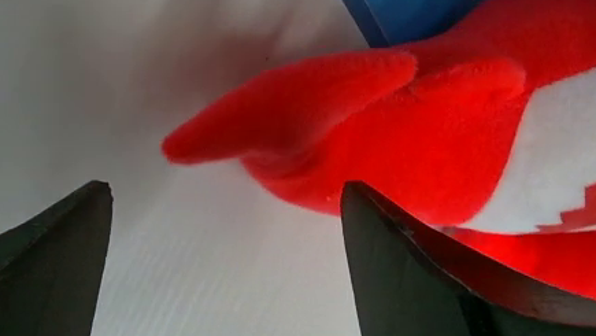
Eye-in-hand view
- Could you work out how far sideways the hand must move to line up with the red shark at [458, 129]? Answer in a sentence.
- I need to move sideways to line up with the red shark at [458, 129], and the move is 73 mm right.
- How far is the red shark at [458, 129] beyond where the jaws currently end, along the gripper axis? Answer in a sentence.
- The approach-axis offset between the TCP and the red shark at [458, 129] is 25 mm.
